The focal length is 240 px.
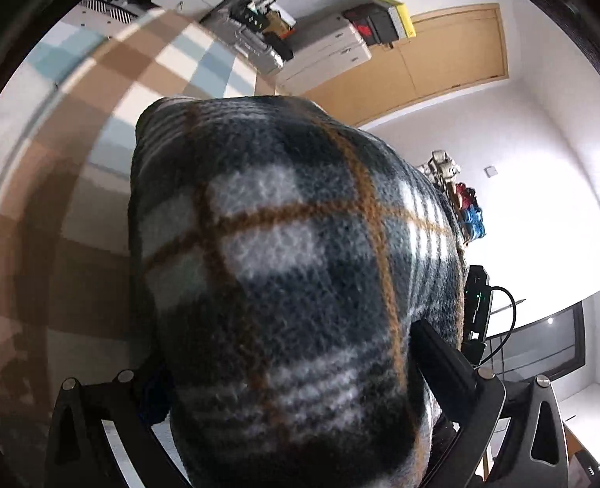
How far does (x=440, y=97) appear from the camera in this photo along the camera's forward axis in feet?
5.204

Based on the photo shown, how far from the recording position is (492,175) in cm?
130.3

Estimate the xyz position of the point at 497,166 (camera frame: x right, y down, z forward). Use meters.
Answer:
(1.466, -0.596, 1.284)

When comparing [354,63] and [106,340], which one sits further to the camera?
[354,63]

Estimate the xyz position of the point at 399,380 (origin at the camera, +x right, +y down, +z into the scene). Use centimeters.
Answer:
(3.4, 4.7, 6.9)

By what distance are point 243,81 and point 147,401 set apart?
46.2 cm

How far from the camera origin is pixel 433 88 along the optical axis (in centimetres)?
153.4

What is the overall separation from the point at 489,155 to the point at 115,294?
2105mm

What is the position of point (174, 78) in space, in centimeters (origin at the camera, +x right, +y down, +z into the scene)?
(-15.6, -20.7, 21.8)

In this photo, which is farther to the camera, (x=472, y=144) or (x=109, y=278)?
(x=472, y=144)

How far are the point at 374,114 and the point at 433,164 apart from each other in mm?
835

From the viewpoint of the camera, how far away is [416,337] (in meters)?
0.083

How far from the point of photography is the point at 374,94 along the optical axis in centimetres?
167.7

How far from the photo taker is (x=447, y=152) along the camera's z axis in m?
1.553

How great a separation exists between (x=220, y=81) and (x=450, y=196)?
143.0cm

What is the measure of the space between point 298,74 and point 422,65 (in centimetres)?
109.7

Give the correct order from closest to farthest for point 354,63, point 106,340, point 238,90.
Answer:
1. point 106,340
2. point 238,90
3. point 354,63

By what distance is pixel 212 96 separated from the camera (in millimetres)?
273

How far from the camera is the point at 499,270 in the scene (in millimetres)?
1187

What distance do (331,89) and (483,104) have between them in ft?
4.482

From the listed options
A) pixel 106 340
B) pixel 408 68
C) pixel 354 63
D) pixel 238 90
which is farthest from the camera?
pixel 408 68

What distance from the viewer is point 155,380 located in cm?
5.8
